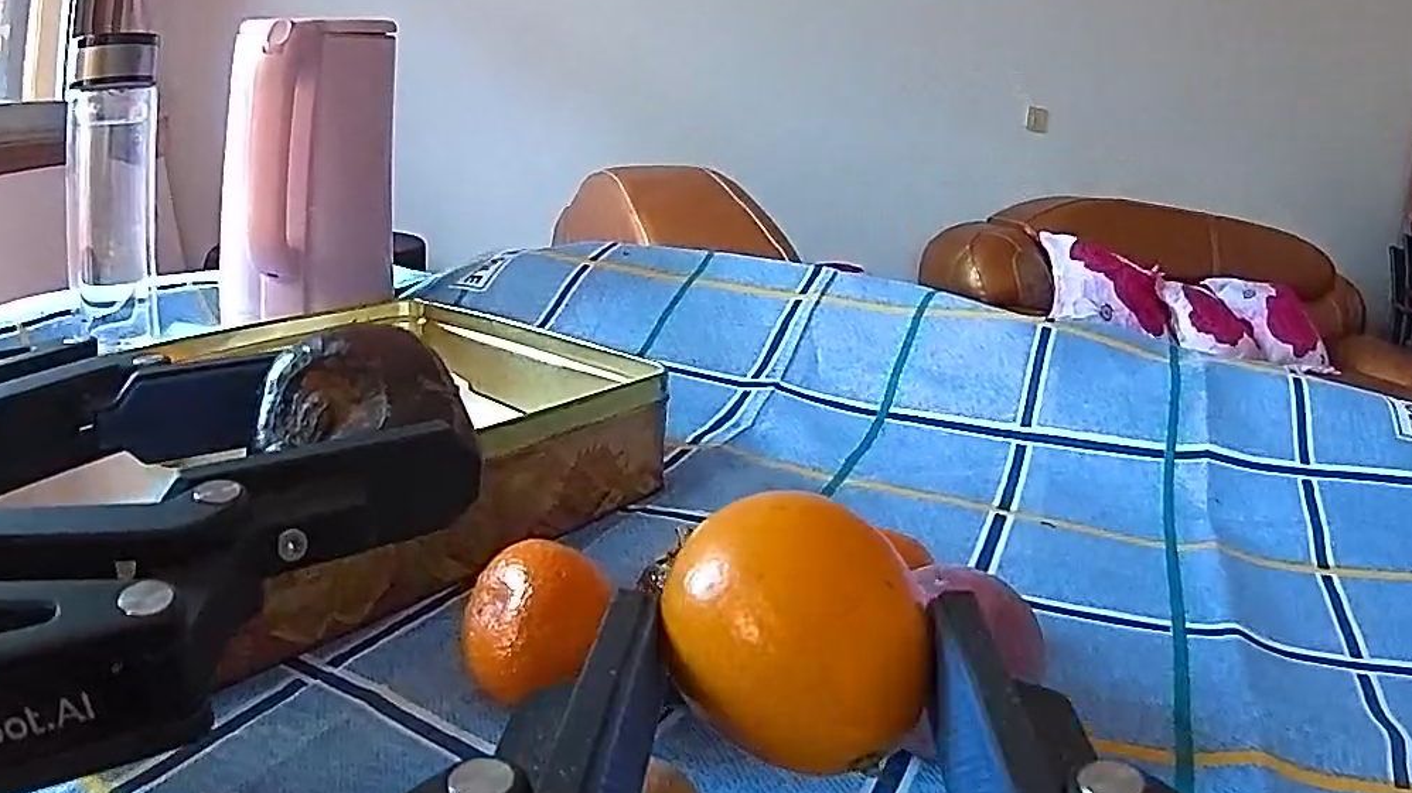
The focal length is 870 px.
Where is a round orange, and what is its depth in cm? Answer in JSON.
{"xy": [794, 632], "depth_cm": 10.2}
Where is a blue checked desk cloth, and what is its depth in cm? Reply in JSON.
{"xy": [1343, 619], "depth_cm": 29.1}
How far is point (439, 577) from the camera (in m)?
0.270
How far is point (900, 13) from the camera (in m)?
2.679
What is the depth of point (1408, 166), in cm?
353.9
